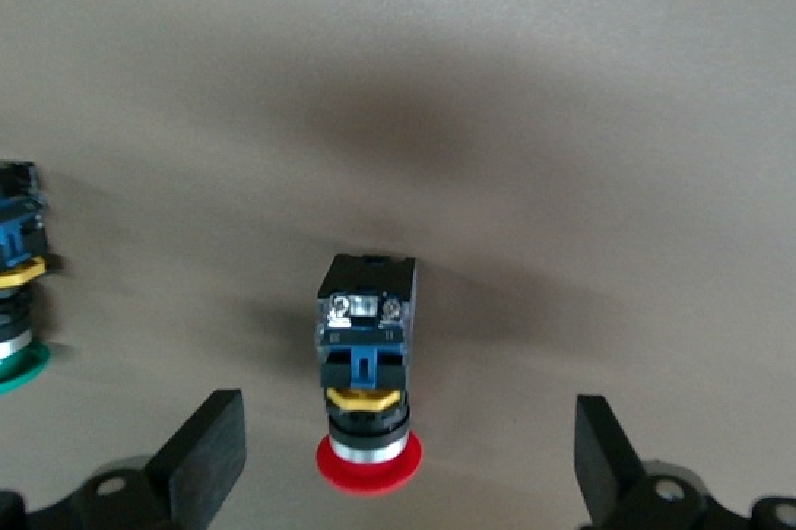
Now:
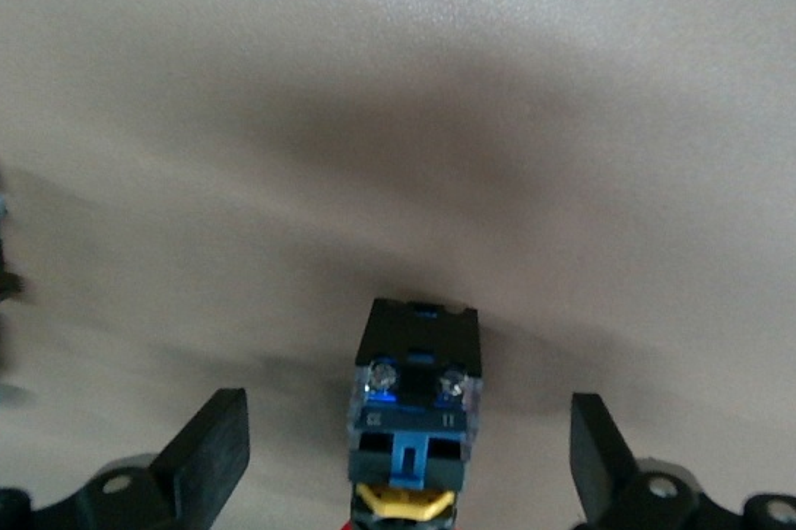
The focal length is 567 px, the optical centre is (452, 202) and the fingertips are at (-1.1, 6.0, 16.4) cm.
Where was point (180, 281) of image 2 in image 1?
[187, 251]
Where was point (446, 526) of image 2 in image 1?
[398, 420]
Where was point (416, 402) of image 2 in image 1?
[365, 323]
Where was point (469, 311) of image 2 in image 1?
[408, 260]
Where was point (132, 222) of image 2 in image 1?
[146, 207]
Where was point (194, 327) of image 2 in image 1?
[201, 287]
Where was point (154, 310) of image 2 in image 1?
[168, 275]
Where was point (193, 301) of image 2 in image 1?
[198, 266]
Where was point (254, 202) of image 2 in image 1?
[244, 183]
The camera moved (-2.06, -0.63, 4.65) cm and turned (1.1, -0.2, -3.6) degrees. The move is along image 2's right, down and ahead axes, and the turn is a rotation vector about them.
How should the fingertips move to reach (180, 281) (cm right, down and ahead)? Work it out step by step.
Match in image 1: (187, 251)
Lens distortion: small
Without the rotation = (187, 251) rotated by (-1.1, 0.2, 3.6) degrees = (186, 245)
Parallax in y = 245 - 281 = -36 px
Pixels from centre = 245 - 202 = 43 px
Depth = (focal length * move down - pixels from centre * move ahead) / parallax = (567 * (-0.63) - 43 * 4.65) / (-36) = (-357.21 - 199.95) / (-36) = -557.16 / (-36) = 15.5 cm
Right of the camera = (x - centre x) * depth / focal length = (180 - 452) * 15.5 / 567 = -7.4 cm
Down from the camera = (y - centre y) * depth / focal length = (281 - 202) * 15.5 / 567 = 2.2 cm
From the fingertips = (right, down, depth) - fingertips = (-7.4, 2.2, 15.5) - (-1.1, 6.0, 16.4) = (-6.3, -3.8, -0.9) cm
Between the fingers? no
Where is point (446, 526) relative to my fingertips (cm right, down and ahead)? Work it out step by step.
Match in image 1: (398, 420)
Lens distortion: small
Without the rotation = (398, 420) rotated by (-1.1, 0.2, 3.6) degrees = (386, 429)
Parallax in y = 429 - 526 = -97 px
Pixels from centre = 429 - 202 = 227 px
Depth = (focal length * move down - pixels from centre * move ahead) / parallax = (567 * (-0.63) - 227 * 4.65) / (-97) = (-357.21 - 1055.55) / (-97) = -1412.76 / (-97) = 14.6 cm
Right of the camera = (x - centre x) * depth / focal length = (446 - 452) * 14.6 / 567 = -0.2 cm
Down from the camera = (y - centre y) * depth / focal length = (526 - 202) * 14.6 / 567 = 8.3 cm
From the fingertips = (right, down, depth) - fingertips = (-0.2, 8.3, 14.6) - (-1.1, 6.0, 16.4) = (0.9, 2.3, -1.8) cm
Between the fingers? no
